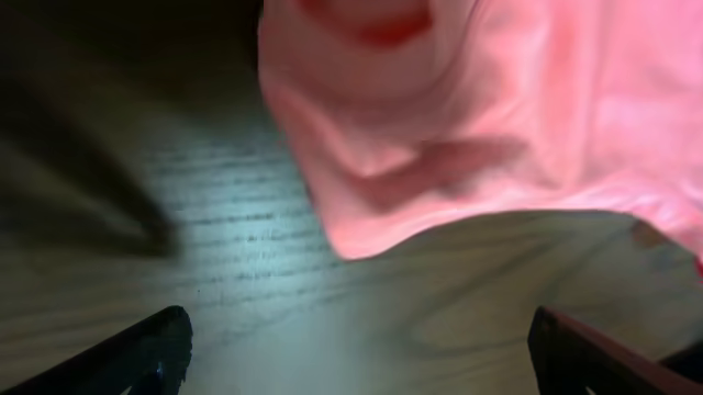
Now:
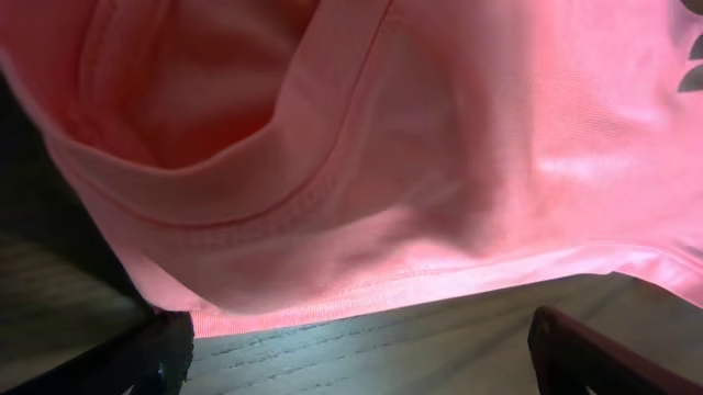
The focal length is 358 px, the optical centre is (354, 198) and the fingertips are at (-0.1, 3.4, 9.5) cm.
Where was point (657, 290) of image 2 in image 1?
[649, 236]
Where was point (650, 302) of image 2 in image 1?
[638, 250]
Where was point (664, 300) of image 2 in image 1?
[650, 248]
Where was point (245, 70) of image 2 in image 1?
out of view
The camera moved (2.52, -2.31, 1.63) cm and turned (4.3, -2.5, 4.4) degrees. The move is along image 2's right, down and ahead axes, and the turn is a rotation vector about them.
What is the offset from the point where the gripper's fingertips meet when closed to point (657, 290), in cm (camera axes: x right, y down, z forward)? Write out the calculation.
In image 1: (649, 236)
Lens distortion: small
With the camera's turn undone = (649, 236) rotated by (-4.3, 2.5, -4.4) degrees = (682, 241)
Parallax in y = 241 - 290 = -49 px
Pixels from centre = 241 - 198 = 43 px
Depth = (focal length * move down - pixels from centre * move ahead) / parallax = (358 * (-2.31) - 43 * 1.63) / (-49) = (-826.98 - 70.09) / (-49) = -897.07 / (-49) = 18.3 cm
Right of the camera ≈ 15.7 cm
Down from the camera ≈ 4.8 cm
Offset = (right, down, depth) - fingertips = (15.7, 4.8, 18.3) - (-0.1, 3.4, 9.5) = (15.8, 1.4, 8.8) cm
Between the fingers? no
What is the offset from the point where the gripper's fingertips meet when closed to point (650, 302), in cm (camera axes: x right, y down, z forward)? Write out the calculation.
In image 1: (638, 250)
Lens distortion: small
With the camera's turn undone = (638, 250) rotated by (-4.3, 2.5, -4.4) degrees = (672, 256)
Parallax in y = 256 - 302 = -46 px
Pixels from centre = 256 - 198 = 58 px
Depth = (focal length * move down - pixels from centre * move ahead) / parallax = (358 * (-2.31) - 58 * 1.63) / (-46) = (-826.98 - 94.54) / (-46) = -921.52 / (-46) = 20.0 cm
Right of the camera ≈ 16.8 cm
Down from the camera ≈ 5.9 cm
Offset = (right, down, depth) - fingertips = (16.8, 5.9, 20.0) - (-0.1, 3.4, 9.5) = (16.9, 2.5, 10.5) cm
Between the fingers? no
